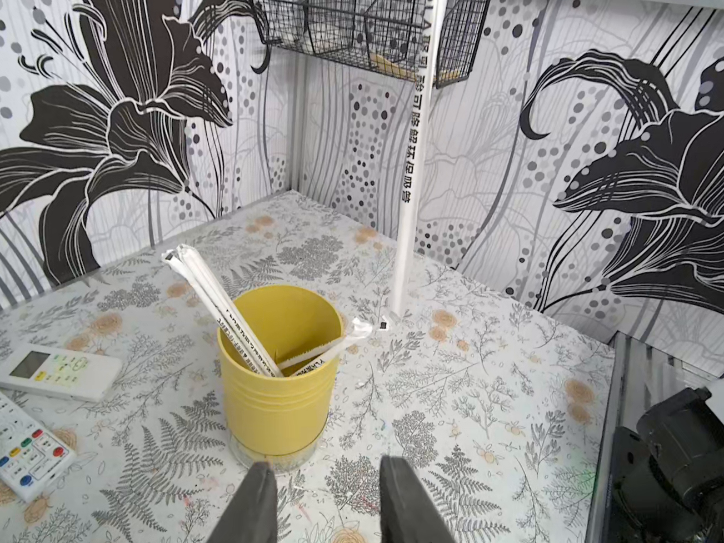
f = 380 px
Input: If the remote @ (30, 456) is tapped gently on its right side as the camera sees it, so it shifts a bit, are the yellow cup @ (274, 409) and the remote @ (30, 456) further apart or closer together afterwards?
Output: further apart
Input: To find the remote @ (30, 456) in a copy of this photo rotated 180 degrees, should you look on the right or left?
Output: right
Input: From the wrist camera's view, which side of the yellow cup @ (274, 409) faces away from the gripper: left or right?
Output: left
